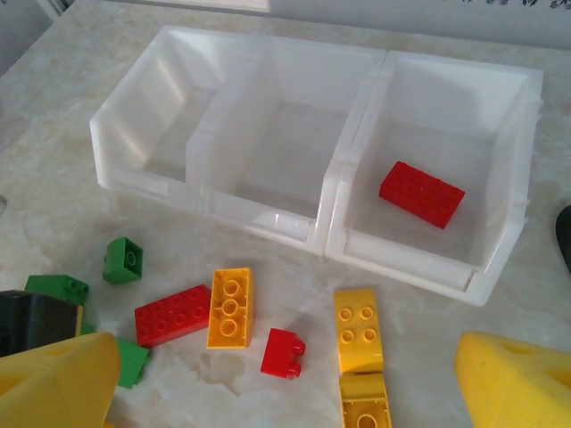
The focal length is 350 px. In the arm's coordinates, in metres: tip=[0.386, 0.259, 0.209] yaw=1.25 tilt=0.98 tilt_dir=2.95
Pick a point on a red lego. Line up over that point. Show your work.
Red lego: at (409, 187)
Spot straight below the gripper: (334, 392)
Error right in the picture: about 0.076 m
Error up in the picture: about 0.157 m
Picture right, in the arm's axes = (cos(yaw), sin(yaw)) = (cos(1.25), sin(1.25)) = (0.315, 0.949)
Picture up, in the arm's axes = (-sin(yaw), cos(yaw)) = (-0.949, 0.315)
Move = error right * picture right + error up * picture up = 0.076 * (0.315, 0.949) + 0.157 * (-0.949, 0.315) = (-0.125, 0.122) m
Target = tip + move = (0.386, 0.259) + (-0.125, 0.122) = (0.261, 0.381) m
Length of the move = sqrt((-0.125)^2 + 0.122^2) = 0.175 m
Lined up before the move (within 0.02 m)? 0.175 >= 0.02, so no
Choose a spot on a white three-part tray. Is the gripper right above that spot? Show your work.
White three-part tray: at (268, 135)
Spot straight below the gripper: (334, 392)
Error right in the picture: about -0.053 m
Error up in the picture: about 0.250 m
Picture right, in the arm's axes = (cos(yaw), sin(yaw)) = (cos(1.25), sin(1.25)) = (0.315, 0.949)
Picture up, in the arm's axes = (-sin(yaw), cos(yaw)) = (-0.949, 0.315)
Move = error right * picture right + error up * picture up = -0.053 * (0.315, 0.949) + 0.250 * (-0.949, 0.315) = (-0.254, 0.028) m
Target = tip + move = (0.386, 0.259) + (-0.254, 0.028) = (0.132, 0.287) m
Length of the move = sqrt((-0.254)^2 + 0.028^2) = 0.256 m
Lined up (within 0.02 m)? 0.256 >= 0.02, so no
